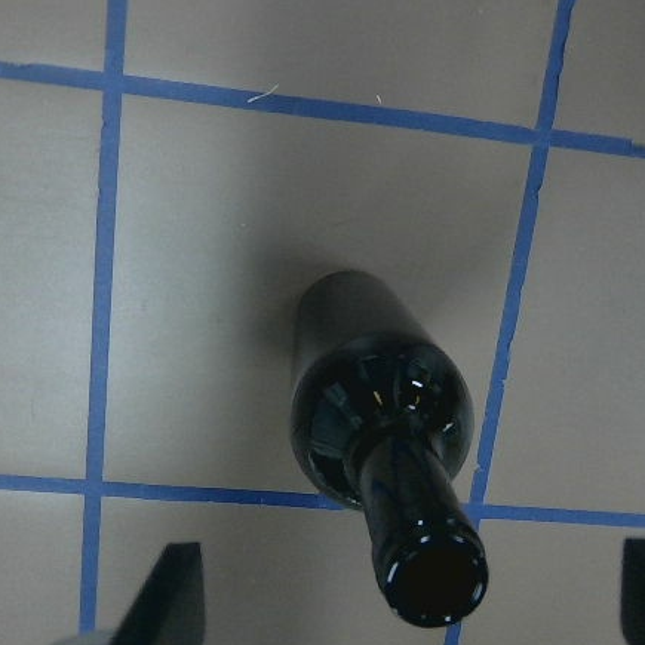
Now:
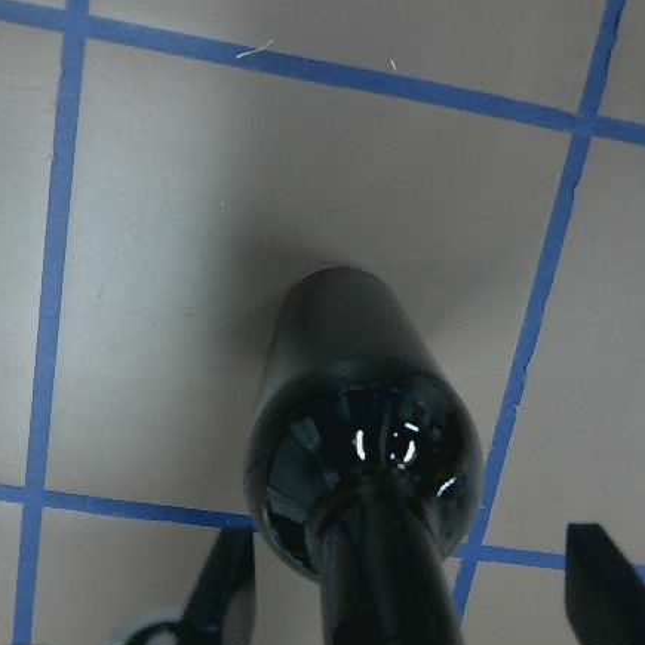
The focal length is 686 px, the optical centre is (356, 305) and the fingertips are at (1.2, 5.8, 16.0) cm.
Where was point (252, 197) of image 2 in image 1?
[268, 218]
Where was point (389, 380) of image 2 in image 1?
[396, 350]
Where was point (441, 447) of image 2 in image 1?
[440, 400]
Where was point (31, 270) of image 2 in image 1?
[84, 291]
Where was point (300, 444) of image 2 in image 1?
[331, 403]
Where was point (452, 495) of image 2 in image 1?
[452, 437]
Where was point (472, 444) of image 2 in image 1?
[464, 400]
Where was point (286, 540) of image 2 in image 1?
[329, 477]
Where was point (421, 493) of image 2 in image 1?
[429, 427]
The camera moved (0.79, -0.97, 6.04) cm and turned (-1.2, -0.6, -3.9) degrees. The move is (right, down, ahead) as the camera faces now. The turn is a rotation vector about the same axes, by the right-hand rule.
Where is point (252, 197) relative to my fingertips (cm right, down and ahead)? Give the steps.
In image 1: (268, 218)
Lens distortion: small
Corrected for the turn = (268, 218) rotated by (1.2, 0.6, 3.9) degrees = (282, 198)
Parallax in x = 282 - 252 = 30 px
Pixels from centre = 282 - 356 = -74 px
Depth = (focal length * move right - pixels from centre * move ahead) / parallax = (686 * 0.79 - (-74) * 6.04) / 30 = (541.94 - (-446.96)) / 30 = 988.9 / 30 = 33.0 cm
Right of the camera = (x - centre x) * depth / focal length = (252 - 356) * 33.0 / 686 = -5.0 cm
Down from the camera = (y - centre y) * depth / focal length = (197 - 305) * 33.0 / 686 = -5.2 cm
Offset = (right, down, depth) - fingertips = (-5.0, -5.2, 33.0) - (1.2, 5.8, 16.0) = (-6.2, -11.0, 17.0) cm
Between the fingers? no
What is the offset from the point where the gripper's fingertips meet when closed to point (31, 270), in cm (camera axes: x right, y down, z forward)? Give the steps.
In image 1: (84, 291)
Lens distortion: small
Corrected for the turn = (84, 291) rotated by (1.2, 0.6, 3.9) degrees = (94, 259)
Parallax in x = 94 - 31 = 63 px
Pixels from centre = 94 - 356 = -262 px
Depth = (focal length * move right - pixels from centre * move ahead) / parallax = (686 * 0.79 - (-262) * 6.04) / 63 = (541.94 - (-1582.48)) / 63 = 2124.42 / 63 = 33.7 cm
Right of the camera = (x - centre x) * depth / focal length = (31 - 356) * 33.7 / 686 = -16.0 cm
Down from the camera = (y - centre y) * depth / focal length = (270 - 305) * 33.7 / 686 = -1.7 cm
Offset = (right, down, depth) - fingertips = (-16.0, -1.7, 33.7) - (1.2, 5.8, 16.0) = (-17.2, -7.5, 17.7) cm
Between the fingers? no
